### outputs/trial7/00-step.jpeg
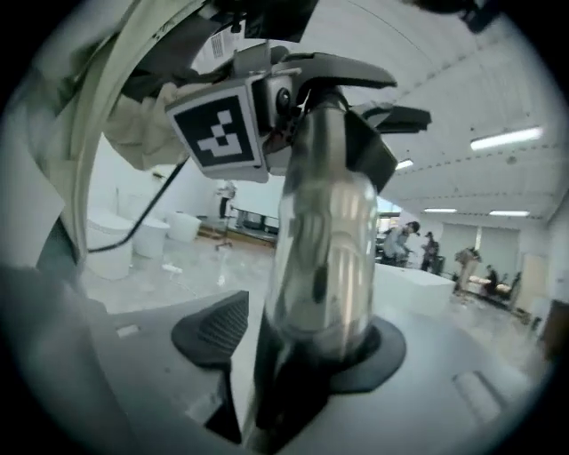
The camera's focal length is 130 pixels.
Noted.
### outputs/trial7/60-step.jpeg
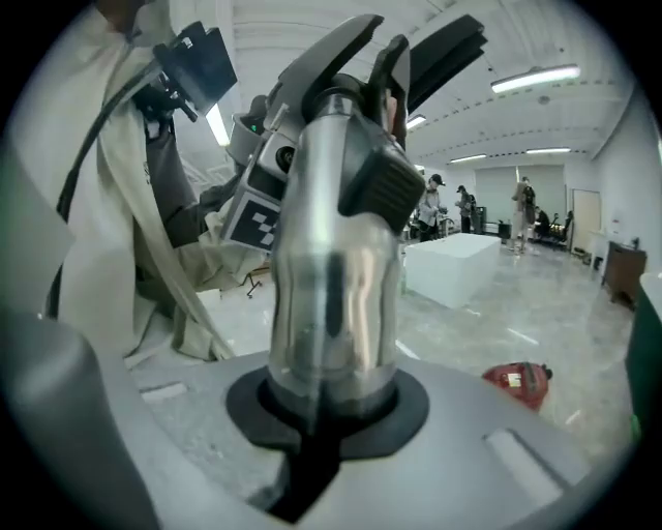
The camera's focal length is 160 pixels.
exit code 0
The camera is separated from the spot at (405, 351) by 1.010 m.
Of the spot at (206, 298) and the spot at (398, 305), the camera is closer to the spot at (398, 305).
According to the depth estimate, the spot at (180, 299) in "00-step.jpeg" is 0.789 m from the camera.
